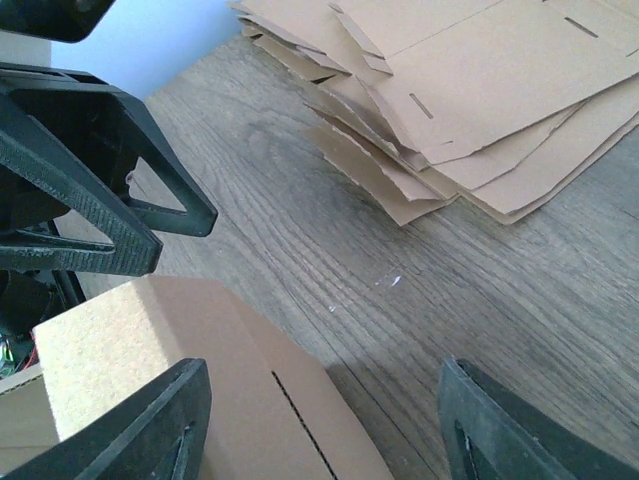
Of the surface at [449, 421] and the surface at [300, 214], the one nearer the lens is the surface at [449, 421].
As far as I can tell, the surface at [571, 127] is 15 inches from the camera.
The distance between the lens and the surface at [423, 235] is 15 inches.
Of the surface at [638, 282] and the surface at [365, 222], the shallower in depth is the surface at [638, 282].
The surface at [609, 86] has a depth from the camera of 15 inches.
Between the surface at [449, 421] and the surface at [571, 127], the distance is 15 inches.
Taking depth into account, the surface at [609, 86] and the surface at [638, 282] are 8 inches apart.
